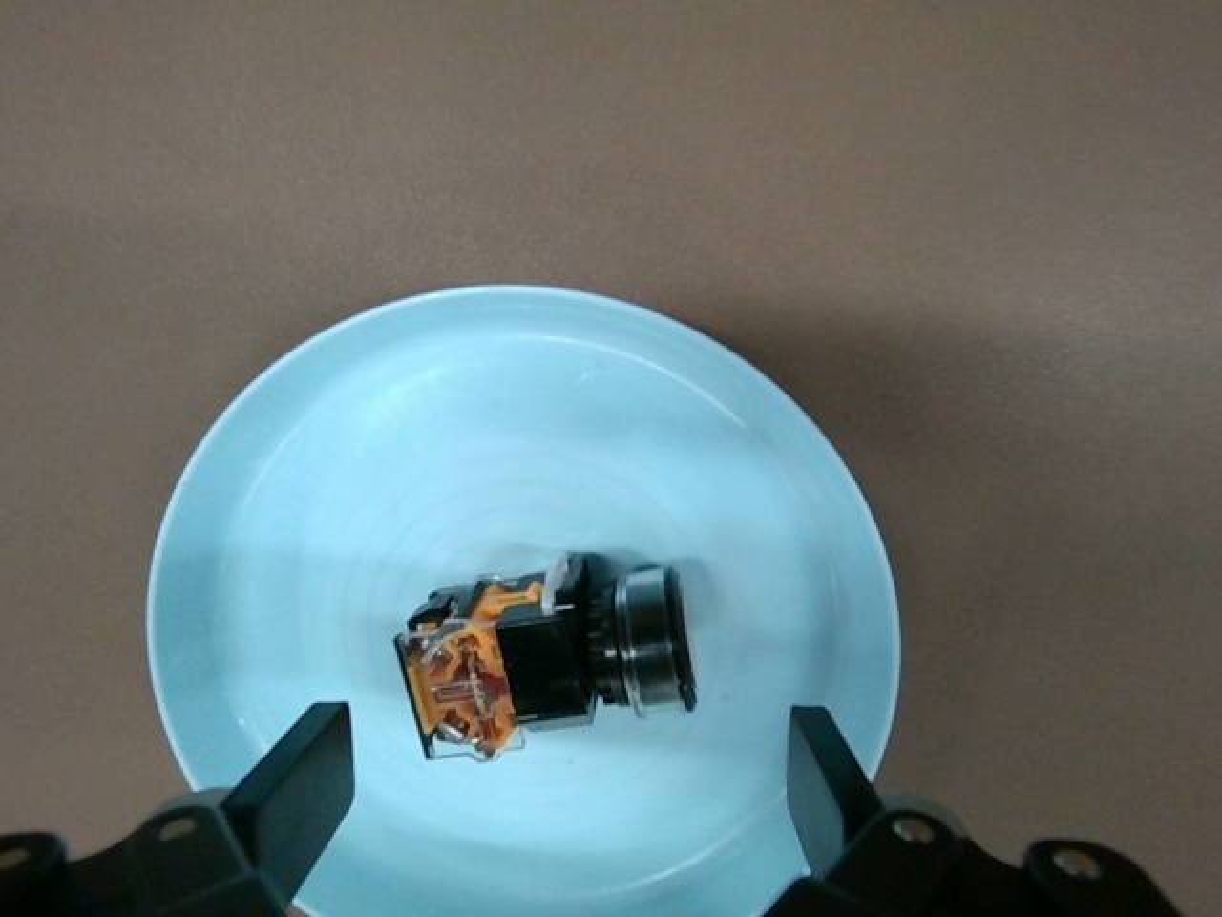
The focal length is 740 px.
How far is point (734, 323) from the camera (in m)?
0.182
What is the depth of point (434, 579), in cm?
19.4
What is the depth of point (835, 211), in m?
0.176
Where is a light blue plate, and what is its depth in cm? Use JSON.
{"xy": [461, 434], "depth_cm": 18.6}
